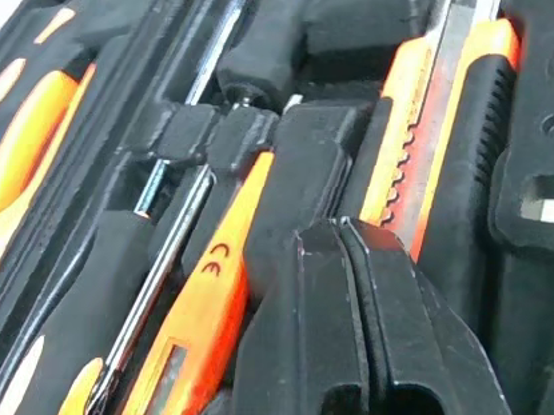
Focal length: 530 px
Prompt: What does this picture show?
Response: A close-up of hand tools with orange and black parts sitting in a moulded case, with a dark gripper reaching in from the bottom.

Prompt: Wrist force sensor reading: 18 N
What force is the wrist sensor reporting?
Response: 18 N

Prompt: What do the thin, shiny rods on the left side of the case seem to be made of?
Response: They seem to be made of metal.

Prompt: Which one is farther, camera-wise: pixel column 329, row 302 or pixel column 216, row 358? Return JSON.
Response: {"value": "pixel column 216, row 358"}

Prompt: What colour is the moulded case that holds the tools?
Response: Black

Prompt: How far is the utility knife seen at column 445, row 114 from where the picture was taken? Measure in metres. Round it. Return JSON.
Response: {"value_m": 0.11}

